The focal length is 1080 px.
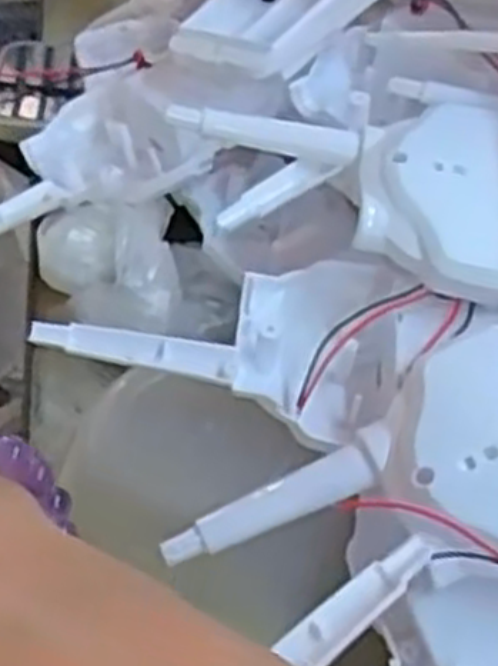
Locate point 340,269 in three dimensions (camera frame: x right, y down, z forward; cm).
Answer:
(2.8, -2.0, 34.0)

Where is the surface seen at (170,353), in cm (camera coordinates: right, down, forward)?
(-2.3, 0.6, 31.4)

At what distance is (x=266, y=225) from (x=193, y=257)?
0.033m

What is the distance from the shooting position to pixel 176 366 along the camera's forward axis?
314 millimetres

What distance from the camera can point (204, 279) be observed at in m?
0.379

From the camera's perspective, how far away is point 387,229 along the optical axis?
314 mm

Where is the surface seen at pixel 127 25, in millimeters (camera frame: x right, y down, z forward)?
(-55, -139, 481)

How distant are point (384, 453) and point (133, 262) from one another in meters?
0.119

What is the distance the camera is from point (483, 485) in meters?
0.277

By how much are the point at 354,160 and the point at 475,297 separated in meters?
0.054

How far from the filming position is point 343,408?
1.062 ft

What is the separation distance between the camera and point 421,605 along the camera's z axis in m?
0.283

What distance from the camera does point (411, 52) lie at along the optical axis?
350 mm

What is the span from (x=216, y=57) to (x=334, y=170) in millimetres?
66

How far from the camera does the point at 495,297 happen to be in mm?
315

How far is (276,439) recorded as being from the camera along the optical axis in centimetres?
31.5

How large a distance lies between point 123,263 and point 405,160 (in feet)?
0.333
